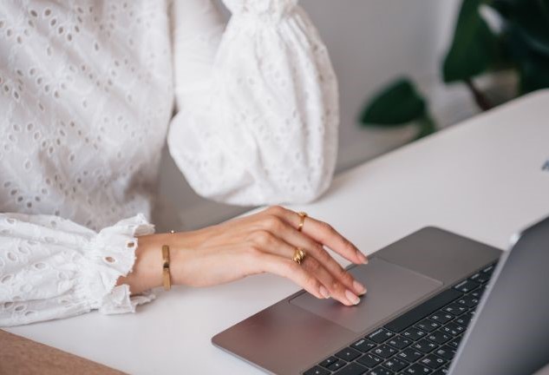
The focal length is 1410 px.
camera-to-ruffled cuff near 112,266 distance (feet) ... 4.1
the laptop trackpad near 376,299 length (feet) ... 0.4
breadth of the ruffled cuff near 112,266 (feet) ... 0.3
